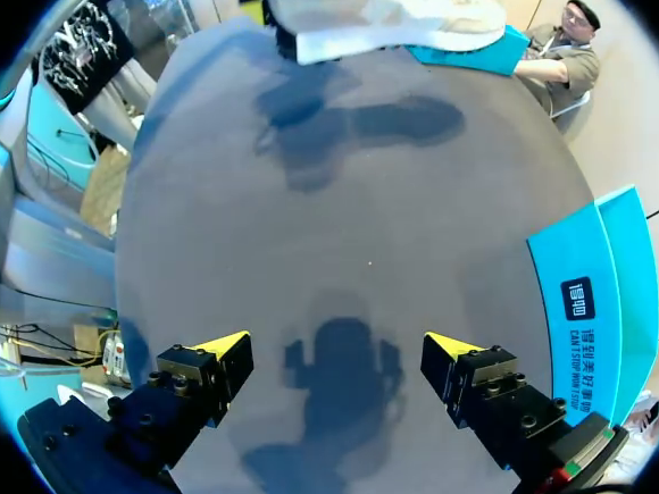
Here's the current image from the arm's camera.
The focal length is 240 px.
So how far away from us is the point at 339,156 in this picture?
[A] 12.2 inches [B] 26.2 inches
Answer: [A] 12.2 inches
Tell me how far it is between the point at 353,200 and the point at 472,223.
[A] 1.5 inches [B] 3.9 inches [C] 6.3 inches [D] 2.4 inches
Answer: [C] 6.3 inches
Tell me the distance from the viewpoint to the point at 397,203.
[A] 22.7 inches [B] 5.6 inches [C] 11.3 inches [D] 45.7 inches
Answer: [C] 11.3 inches
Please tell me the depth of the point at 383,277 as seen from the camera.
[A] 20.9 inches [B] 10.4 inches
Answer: [B] 10.4 inches
